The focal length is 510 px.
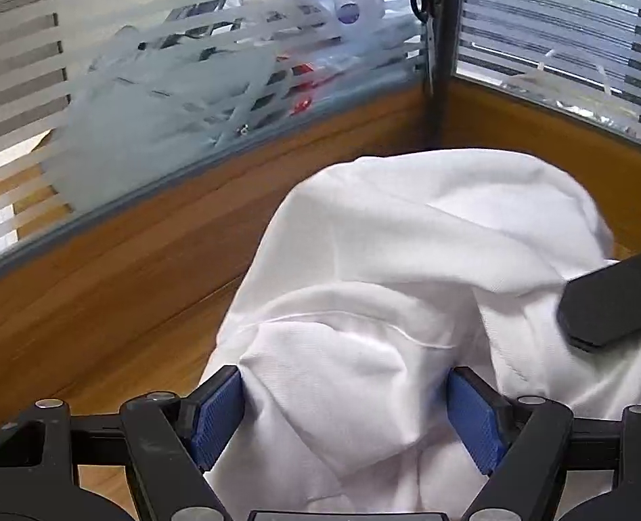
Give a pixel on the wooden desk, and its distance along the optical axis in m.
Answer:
(138, 322), 0.423 m

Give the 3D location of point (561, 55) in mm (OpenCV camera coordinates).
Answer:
(269, -230, 489)

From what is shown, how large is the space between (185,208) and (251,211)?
77mm

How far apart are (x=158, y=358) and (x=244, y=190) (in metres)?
0.17

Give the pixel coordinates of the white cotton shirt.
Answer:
[422,269]

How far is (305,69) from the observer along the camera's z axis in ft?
1.50

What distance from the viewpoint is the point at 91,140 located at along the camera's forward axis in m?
0.33

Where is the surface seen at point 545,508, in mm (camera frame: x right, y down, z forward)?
(31, 36, 61)

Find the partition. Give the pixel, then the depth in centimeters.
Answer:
(83, 51), 29.3 centimeters

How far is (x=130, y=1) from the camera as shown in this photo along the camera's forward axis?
29.8 centimetres

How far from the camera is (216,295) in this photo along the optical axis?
0.48 metres

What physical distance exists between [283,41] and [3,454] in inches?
16.47

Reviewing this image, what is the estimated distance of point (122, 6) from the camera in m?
0.30

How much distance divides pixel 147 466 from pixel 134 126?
1.085 ft

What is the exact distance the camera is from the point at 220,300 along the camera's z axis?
0.47 m

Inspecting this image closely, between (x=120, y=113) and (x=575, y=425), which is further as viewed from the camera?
(x=120, y=113)

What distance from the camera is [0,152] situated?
0.28 meters

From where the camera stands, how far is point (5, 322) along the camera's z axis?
0.32 meters

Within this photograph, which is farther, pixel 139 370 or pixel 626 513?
pixel 139 370

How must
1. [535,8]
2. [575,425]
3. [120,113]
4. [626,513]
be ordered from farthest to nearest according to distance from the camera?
1. [535,8]
2. [120,113]
3. [575,425]
4. [626,513]
